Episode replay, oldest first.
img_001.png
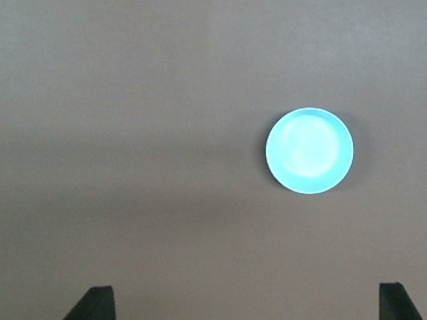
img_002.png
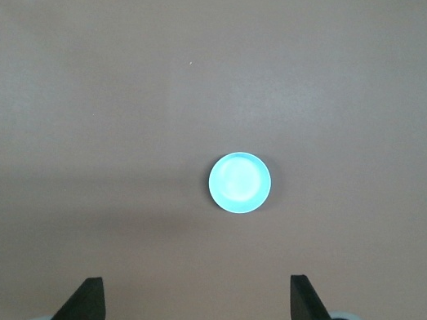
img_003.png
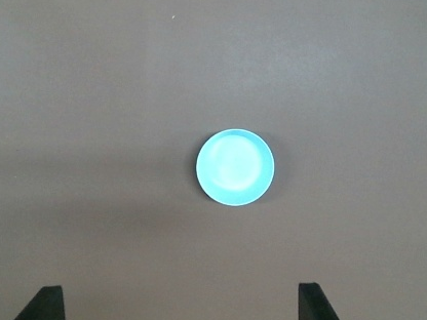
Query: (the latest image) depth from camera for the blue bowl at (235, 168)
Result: Around 65.6 cm.
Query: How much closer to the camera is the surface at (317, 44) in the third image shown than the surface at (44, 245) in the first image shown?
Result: 10.8 cm.
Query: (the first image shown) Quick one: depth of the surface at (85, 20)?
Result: Around 66.3 cm.
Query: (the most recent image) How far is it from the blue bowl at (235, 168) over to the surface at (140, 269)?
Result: Around 24.0 cm.
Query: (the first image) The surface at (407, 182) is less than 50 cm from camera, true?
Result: No.
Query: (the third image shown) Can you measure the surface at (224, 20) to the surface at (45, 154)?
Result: Around 36.6 cm.
